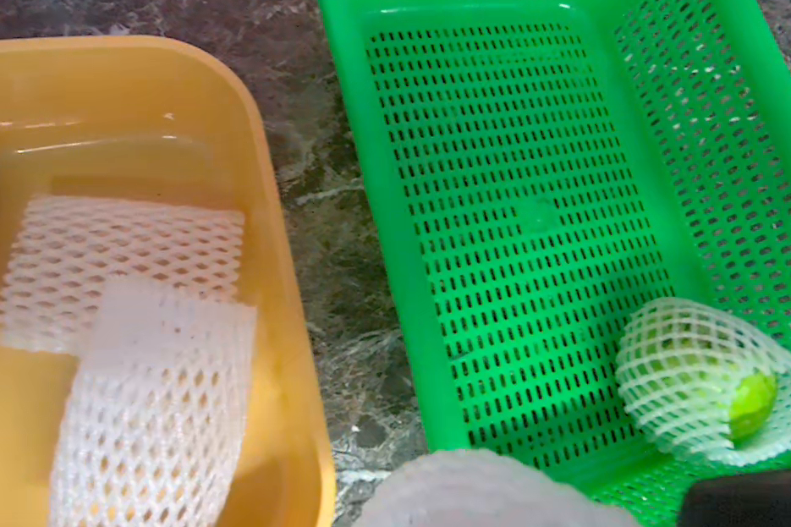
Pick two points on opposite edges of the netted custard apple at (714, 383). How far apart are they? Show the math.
True size ≈ 7.4 cm
Edge pixels: (673, 454), (750, 324)
Size in pixels = √((750 − 673)² + (454 − 324)²) = 151 px
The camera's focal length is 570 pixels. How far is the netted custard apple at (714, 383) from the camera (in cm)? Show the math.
Distance = focal length × true size / size in pixels = 570 × 7.4 / 151 = 27.9 cm
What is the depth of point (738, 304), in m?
0.363
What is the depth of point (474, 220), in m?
0.358
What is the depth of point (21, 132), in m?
0.283
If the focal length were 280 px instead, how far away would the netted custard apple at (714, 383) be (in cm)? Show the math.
Distance = focal length × true size / size in pixels = 280 × 7.4 / 151 = 13.7 cm
